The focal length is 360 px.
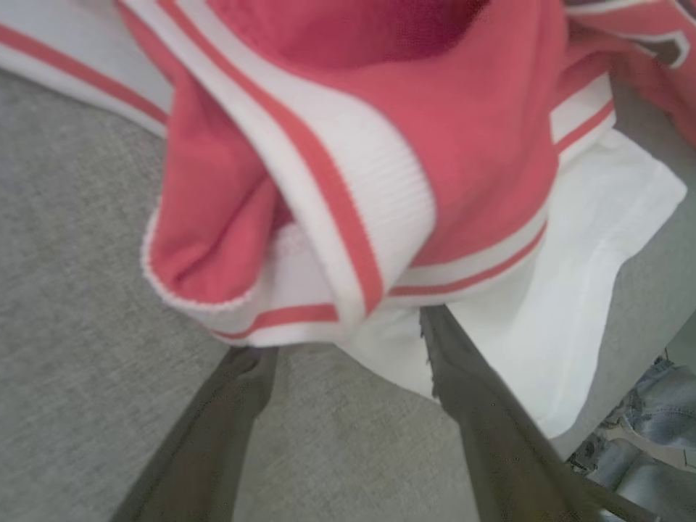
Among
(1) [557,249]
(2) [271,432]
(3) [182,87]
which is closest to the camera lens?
(3) [182,87]

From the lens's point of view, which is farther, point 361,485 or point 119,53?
point 361,485

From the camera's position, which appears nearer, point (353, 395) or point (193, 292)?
point (193, 292)

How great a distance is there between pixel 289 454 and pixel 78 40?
4.39 inches

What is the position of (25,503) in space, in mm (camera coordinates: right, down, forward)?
(-72, 54, 72)

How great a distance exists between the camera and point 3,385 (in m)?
0.070

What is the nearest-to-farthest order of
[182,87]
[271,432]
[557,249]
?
[182,87]
[271,432]
[557,249]

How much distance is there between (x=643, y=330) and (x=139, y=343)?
0.829 ft

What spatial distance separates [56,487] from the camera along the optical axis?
74 mm

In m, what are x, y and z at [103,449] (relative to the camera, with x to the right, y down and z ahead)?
(-0.057, 0.044, 0.078)

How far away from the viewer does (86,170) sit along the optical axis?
7.5cm

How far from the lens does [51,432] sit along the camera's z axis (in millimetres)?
74

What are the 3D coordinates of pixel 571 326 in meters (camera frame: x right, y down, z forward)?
(0.086, 0.025, 0.134)

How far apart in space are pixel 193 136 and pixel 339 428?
8.8cm

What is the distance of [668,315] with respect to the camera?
21.6 centimetres

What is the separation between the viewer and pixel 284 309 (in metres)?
0.073

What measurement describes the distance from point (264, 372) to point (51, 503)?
0.185ft

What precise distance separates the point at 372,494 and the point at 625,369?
17.6 centimetres

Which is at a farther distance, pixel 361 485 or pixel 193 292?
pixel 361 485

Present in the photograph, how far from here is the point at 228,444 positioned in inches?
2.58

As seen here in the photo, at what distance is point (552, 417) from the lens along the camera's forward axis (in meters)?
0.135

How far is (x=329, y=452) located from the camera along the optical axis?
0.345 ft

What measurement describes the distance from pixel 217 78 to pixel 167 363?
6.3 cm
